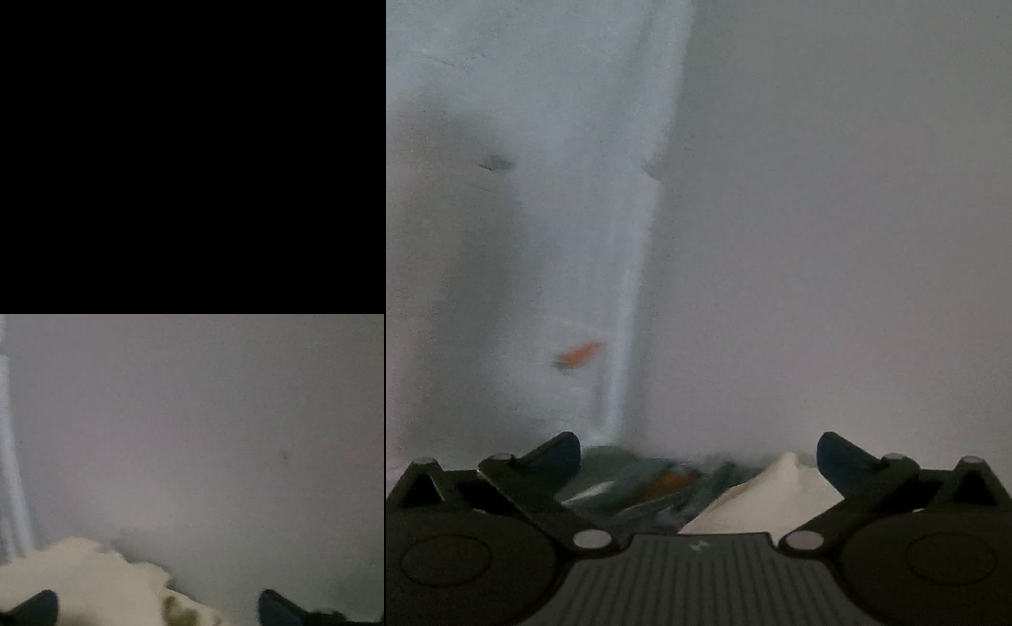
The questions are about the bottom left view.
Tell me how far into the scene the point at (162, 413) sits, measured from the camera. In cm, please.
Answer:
approximately 25.1 centimeters
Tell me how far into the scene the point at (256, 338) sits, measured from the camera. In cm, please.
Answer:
approximately 17.6 centimeters
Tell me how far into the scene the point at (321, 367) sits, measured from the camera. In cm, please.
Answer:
approximately 15.5 centimeters
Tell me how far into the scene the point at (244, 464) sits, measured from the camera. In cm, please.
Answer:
approximately 20.8 centimeters
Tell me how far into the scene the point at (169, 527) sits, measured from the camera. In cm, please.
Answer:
approximately 27.4 centimeters
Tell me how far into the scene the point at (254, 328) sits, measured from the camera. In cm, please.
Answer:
approximately 17.5 centimeters
